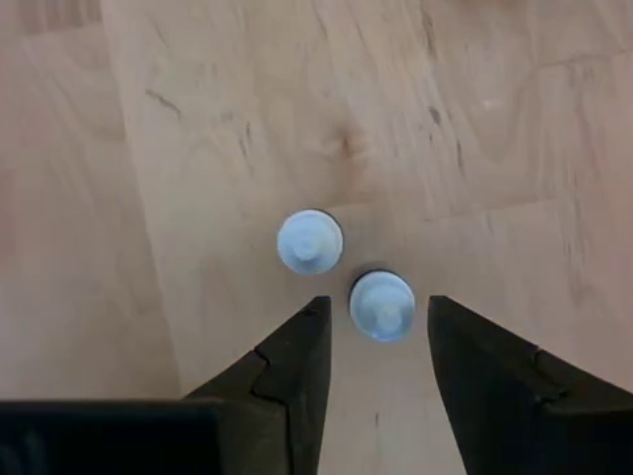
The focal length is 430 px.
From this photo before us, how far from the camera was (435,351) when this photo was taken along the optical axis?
0.319ft

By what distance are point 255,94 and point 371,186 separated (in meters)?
0.050

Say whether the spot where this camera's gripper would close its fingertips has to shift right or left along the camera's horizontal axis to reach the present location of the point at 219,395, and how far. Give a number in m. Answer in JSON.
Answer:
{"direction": "left", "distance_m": 0.030}

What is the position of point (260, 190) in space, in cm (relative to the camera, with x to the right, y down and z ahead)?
(-1.9, -1.6, 14.6)

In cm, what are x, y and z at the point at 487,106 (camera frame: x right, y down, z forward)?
(5.7, -4.4, 14.0)

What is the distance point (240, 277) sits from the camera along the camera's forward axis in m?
0.148

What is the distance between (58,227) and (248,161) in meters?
0.070

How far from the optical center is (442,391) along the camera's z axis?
0.094 m

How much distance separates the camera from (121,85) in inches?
5.78

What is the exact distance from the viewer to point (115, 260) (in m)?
0.150

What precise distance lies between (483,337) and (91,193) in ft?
0.438

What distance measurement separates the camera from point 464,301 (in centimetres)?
14.3

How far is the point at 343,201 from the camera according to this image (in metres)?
0.144

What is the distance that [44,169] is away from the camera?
0.150 meters

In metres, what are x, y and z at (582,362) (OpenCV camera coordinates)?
(0.092, 0.043, 0.142)

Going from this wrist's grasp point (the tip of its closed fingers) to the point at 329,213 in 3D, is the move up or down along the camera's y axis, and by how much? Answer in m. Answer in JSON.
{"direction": "up", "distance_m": 0.028}

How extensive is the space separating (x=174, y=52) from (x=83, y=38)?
31 millimetres

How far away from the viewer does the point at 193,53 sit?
14.5 cm

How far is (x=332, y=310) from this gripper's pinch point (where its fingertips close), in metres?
0.040

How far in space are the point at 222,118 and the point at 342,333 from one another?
0.274 ft

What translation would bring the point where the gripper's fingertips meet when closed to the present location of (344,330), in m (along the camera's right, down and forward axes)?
(-0.006, 0.013, 0.038)

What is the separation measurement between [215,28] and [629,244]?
15.8cm
